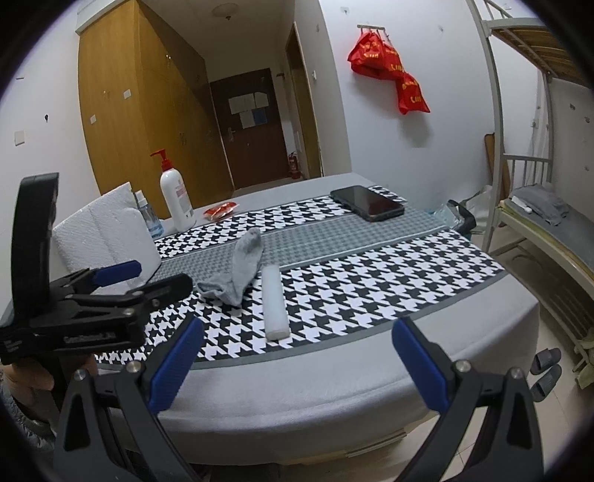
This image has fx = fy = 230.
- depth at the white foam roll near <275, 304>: 221 mm
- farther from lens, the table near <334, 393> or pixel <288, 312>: Pixel <288, 312>
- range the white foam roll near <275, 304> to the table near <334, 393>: 107 mm
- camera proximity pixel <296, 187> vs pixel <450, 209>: Pixel <296, 187>
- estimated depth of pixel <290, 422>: 128 mm
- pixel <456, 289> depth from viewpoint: 196 mm
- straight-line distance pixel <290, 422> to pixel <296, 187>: 544 mm
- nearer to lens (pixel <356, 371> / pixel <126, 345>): Pixel <126, 345>
